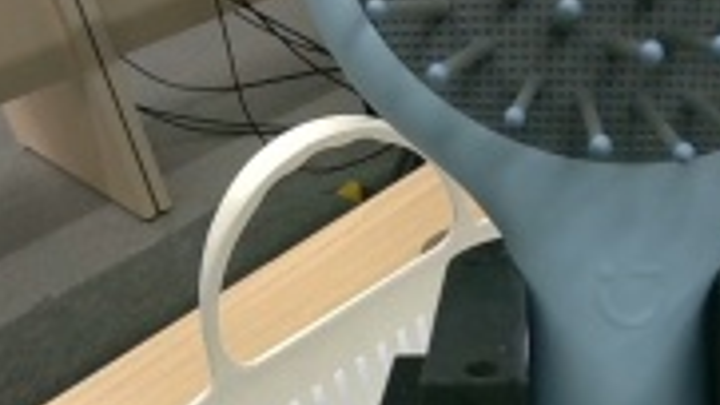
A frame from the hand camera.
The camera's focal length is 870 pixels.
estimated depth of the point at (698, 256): 0.09 m.
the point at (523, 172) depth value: 0.09 m.
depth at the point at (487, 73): 0.09 m.
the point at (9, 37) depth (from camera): 1.60 m.
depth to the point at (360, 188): 1.86 m.
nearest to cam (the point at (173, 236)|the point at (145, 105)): The point at (173, 236).
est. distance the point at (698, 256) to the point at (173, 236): 1.78 m.
